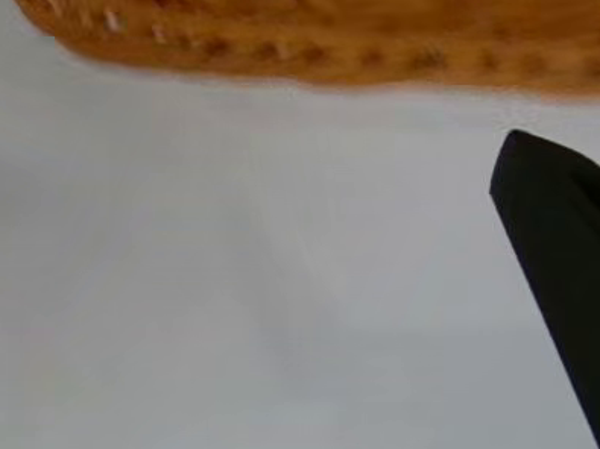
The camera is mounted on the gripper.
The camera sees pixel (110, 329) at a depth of 33 cm.
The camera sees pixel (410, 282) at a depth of 35 cm.
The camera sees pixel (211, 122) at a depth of 31 cm.
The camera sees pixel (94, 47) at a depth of 20 cm.
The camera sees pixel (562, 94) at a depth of 23 cm.
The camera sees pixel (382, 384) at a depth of 36 cm.
